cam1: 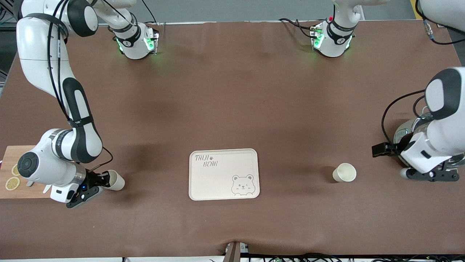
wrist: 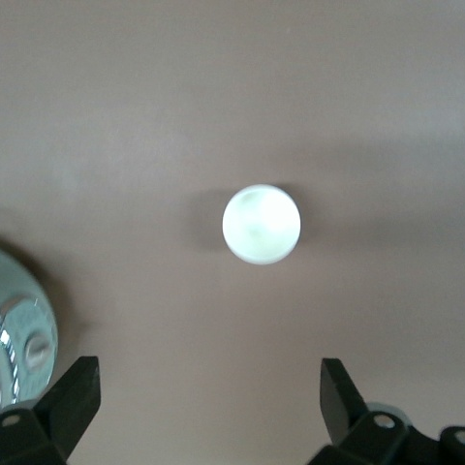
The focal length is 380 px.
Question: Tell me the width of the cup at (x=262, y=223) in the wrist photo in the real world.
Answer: It measures about 0.078m.

